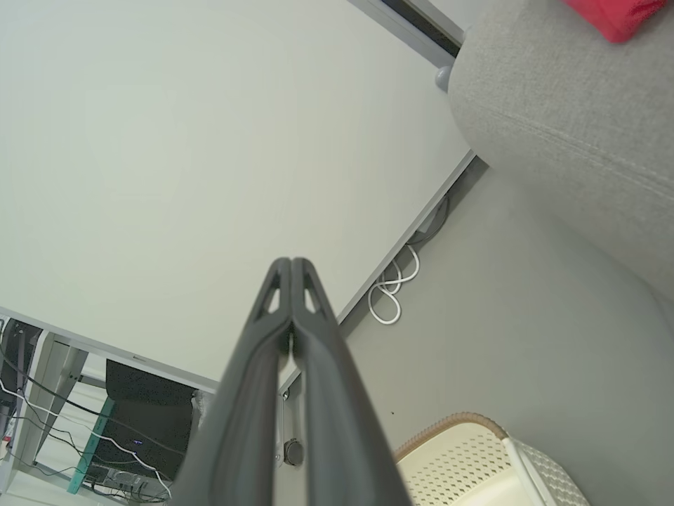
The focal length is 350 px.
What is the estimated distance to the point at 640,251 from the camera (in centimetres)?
23.5

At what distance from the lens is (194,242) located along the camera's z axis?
754 mm

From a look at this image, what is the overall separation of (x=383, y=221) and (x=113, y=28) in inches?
25.37

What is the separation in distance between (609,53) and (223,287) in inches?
30.93

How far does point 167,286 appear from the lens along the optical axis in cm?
79.8

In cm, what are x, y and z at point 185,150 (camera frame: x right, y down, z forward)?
(-30.3, -20.4, 65.2)

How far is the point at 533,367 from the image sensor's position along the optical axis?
21.89 inches

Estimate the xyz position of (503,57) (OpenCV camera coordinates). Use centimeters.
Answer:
(15.1, -17.8, 32.7)

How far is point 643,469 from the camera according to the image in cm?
40.3

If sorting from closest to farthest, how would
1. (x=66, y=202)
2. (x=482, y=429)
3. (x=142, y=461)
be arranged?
(x=482, y=429), (x=66, y=202), (x=142, y=461)

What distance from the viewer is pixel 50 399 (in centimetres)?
111.7

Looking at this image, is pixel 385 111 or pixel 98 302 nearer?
pixel 385 111

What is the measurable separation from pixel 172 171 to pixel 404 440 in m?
0.708

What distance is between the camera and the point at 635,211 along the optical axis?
0.216 meters

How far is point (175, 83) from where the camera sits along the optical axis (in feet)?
1.936

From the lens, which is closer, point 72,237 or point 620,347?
point 620,347

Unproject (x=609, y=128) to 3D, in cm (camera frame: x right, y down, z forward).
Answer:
(16.3, -7.5, 22.0)

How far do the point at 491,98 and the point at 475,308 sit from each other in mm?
447

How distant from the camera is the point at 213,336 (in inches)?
35.49

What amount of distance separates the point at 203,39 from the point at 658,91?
61.9cm

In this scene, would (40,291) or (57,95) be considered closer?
(57,95)

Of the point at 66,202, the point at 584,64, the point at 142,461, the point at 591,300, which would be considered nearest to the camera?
the point at 584,64

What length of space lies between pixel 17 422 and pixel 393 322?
1.408m
